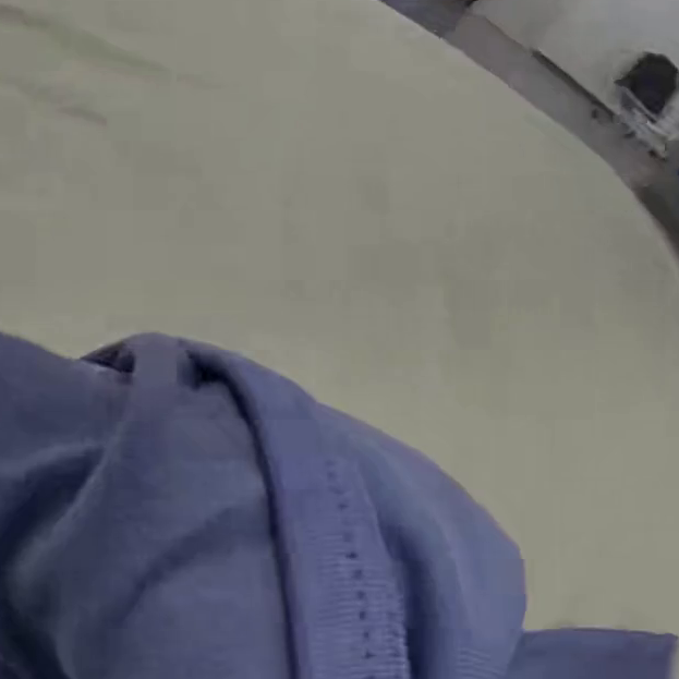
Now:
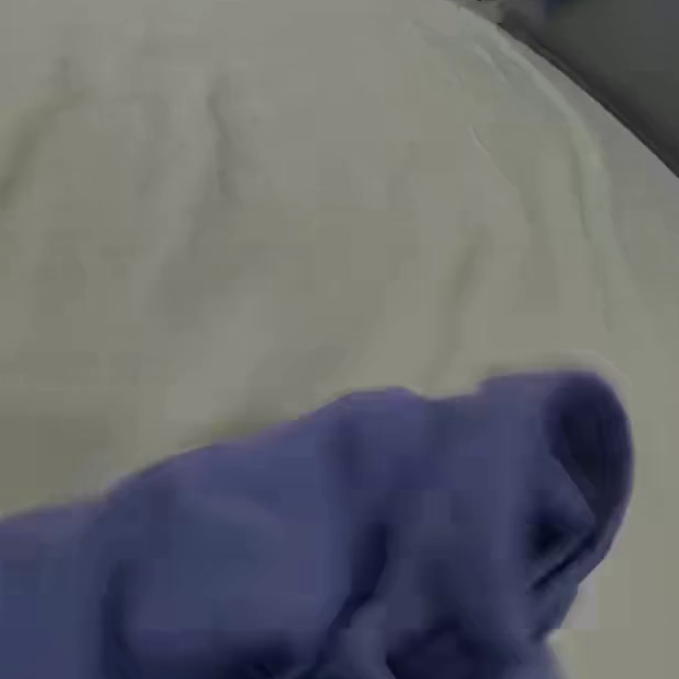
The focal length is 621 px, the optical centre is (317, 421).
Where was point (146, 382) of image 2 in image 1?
[515, 524]
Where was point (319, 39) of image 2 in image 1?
[542, 229]
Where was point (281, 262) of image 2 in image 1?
[557, 453]
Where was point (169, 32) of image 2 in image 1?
[460, 210]
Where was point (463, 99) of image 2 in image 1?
[626, 304]
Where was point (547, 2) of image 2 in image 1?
out of view
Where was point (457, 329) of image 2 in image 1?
[629, 513]
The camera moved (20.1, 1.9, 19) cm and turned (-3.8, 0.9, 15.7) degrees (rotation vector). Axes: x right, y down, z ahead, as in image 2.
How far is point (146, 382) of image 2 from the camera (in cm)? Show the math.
In image 1: (515, 524)
Lens distortion: too large to triangulate
Depth by eye ≈ 22.0 cm
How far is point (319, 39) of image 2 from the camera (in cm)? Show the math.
In image 1: (542, 229)
Lens distortion: too large to triangulate
Depth by eye ≈ 57.5 cm
